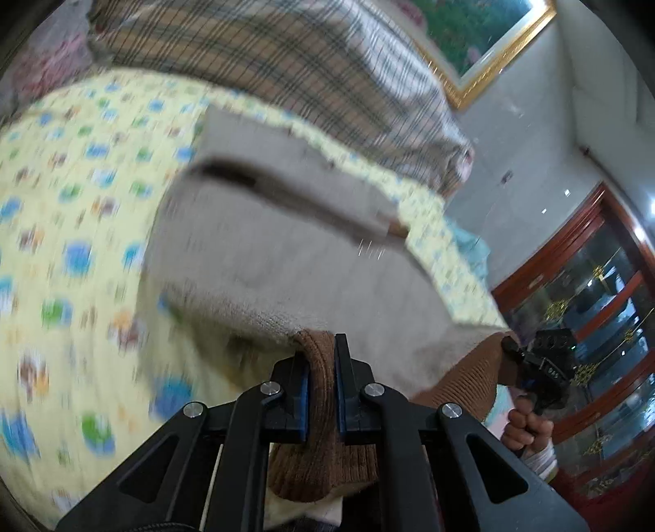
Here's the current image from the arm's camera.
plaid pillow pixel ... x=287, y=70
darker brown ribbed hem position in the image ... x=324, y=393
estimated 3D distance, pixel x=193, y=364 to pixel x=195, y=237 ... 115 millimeters
